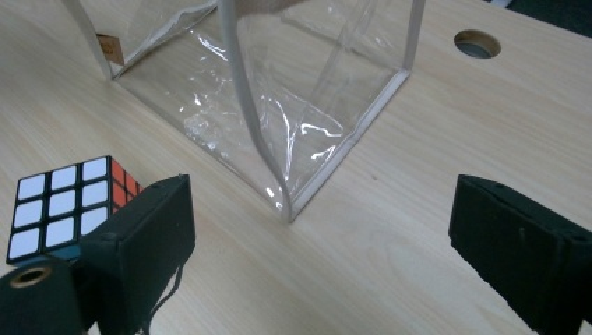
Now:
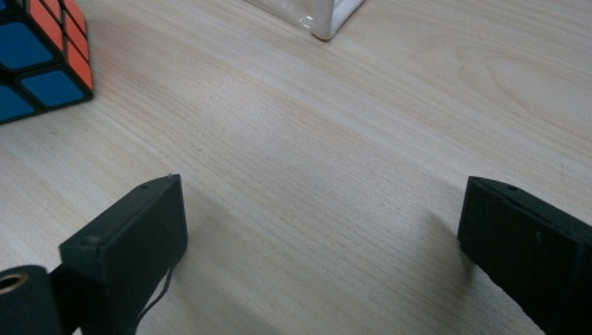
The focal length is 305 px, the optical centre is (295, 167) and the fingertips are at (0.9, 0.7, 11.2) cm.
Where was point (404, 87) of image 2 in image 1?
[331, 262]
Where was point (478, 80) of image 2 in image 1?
[378, 259]
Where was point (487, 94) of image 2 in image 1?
[381, 270]
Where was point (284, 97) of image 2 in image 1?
[259, 264]
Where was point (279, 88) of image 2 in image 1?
[257, 258]
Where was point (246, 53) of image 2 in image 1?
[240, 228]
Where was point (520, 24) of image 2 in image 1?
[416, 213]
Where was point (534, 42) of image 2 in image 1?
[421, 229]
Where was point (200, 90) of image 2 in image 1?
[211, 255]
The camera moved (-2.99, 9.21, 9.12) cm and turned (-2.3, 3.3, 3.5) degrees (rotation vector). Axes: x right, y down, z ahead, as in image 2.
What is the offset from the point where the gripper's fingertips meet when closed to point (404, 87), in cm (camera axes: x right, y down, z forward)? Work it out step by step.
In image 1: (331, 262)
Lens distortion: small
With the camera's turn undone = (331, 262) rotated by (2.3, -3.3, -3.5) degrees = (318, 246)
Shift in y = 246 - 87 = 159 px
Pixels from centre = 246 - 167 = 79 px
Depth = (focal length * move down - pixels from centre * move ahead) / shift = (305 * 9.21 - 79 * 9.12) / 159 = (2809.05 - 720.48) / 159 = 2088.57 / 159 = 13.1 cm
Right of the camera = (x - centre x) * depth / focal length = (404 - 295) * 13.1 / 305 = 4.7 cm
Down from the camera = (y - centre y) * depth / focal length = (87 - 167) * 13.1 / 305 = -3.4 cm
From the fingertips = (right, down, depth) - fingertips = (4.7, -3.4, 13.1) - (0.9, 0.7, 11.2) = (3.8, -4.1, 1.9) cm
Between the fingers? no
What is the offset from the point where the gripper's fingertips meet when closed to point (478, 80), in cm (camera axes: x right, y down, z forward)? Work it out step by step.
In image 1: (378, 259)
Lens distortion: small
With the camera's turn undone = (378, 259) rotated by (2.3, -3.3, -3.5) degrees = (364, 240)
Shift in y = 240 - 80 = 160 px
Pixels from centre = 240 - 167 = 73 px
Depth = (focal length * move down - pixels from centre * move ahead) / shift = (305 * 9.21 - 73 * 9.12) / 160 = (2809.05 - 665.76) / 160 = 2143.29 / 160 = 13.4 cm
Right of the camera = (x - centre x) * depth / focal length = (478 - 295) * 13.4 / 305 = 8.0 cm
Down from the camera = (y - centre y) * depth / focal length = (80 - 167) * 13.4 / 305 = -3.8 cm
From the fingertips = (right, down, depth) - fingertips = (8.0, -3.8, 13.4) - (0.9, 0.7, 11.2) = (7.1, -4.5, 2.2) cm
Between the fingers? no
